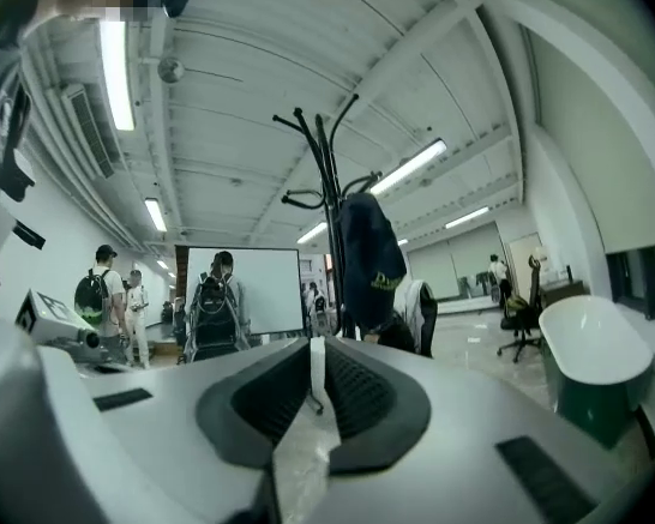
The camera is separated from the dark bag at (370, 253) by 35.7 cm.
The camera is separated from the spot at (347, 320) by 41.6 cm.
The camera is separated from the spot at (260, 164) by 225.6 cm.
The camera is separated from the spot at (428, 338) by 138.1 cm.
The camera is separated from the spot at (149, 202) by 184.4 cm.
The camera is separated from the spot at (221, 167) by 209.5 cm.
